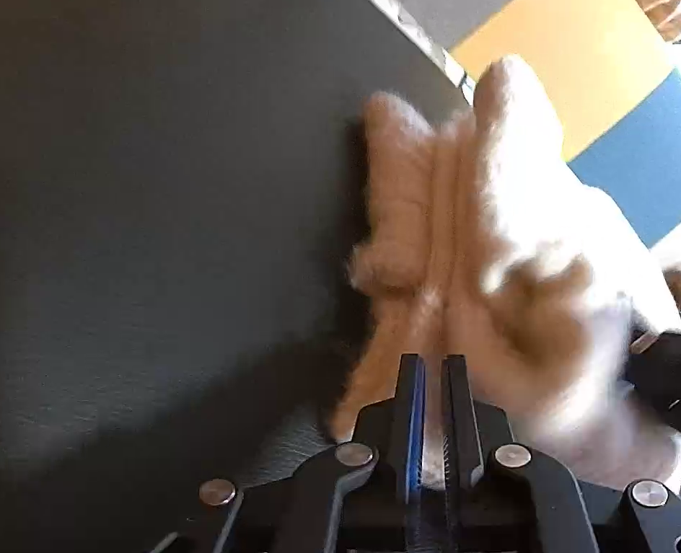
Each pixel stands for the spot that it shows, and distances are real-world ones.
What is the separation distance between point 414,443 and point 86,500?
0.284 feet

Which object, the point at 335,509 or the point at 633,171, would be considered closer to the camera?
the point at 335,509

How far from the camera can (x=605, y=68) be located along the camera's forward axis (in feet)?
2.590

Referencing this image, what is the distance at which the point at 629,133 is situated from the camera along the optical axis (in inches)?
34.45

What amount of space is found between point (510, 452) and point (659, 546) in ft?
0.113

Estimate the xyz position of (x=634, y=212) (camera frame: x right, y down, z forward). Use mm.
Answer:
(774, -165, 988)

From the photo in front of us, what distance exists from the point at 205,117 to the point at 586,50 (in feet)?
3.055

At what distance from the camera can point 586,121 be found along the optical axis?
0.870 m

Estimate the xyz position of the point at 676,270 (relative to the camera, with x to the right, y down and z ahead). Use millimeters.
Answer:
(1189, -5, 1264)

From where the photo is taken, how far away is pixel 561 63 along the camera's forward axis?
2.625 ft

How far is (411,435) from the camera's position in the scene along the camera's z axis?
0.290 ft

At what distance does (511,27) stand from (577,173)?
1.322 feet

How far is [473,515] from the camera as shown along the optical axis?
67 mm

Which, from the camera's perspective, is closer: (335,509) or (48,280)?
(335,509)

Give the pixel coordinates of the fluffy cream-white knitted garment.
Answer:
(469, 233)

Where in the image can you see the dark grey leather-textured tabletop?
[107,102]

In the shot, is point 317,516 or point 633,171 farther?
point 633,171

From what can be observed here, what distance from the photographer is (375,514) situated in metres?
0.070

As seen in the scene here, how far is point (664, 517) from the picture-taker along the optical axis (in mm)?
51
